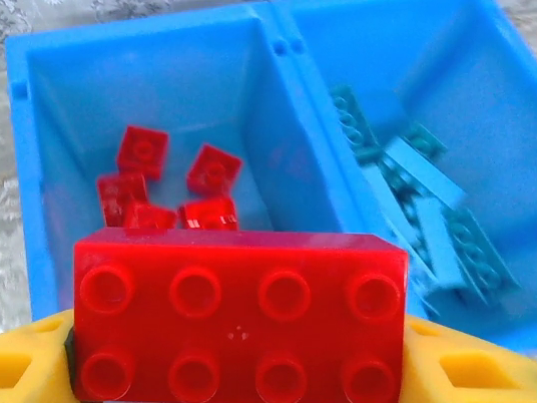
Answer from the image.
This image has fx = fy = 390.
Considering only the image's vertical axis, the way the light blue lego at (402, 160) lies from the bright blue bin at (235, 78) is down.
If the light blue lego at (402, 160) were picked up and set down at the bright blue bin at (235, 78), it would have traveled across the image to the left.
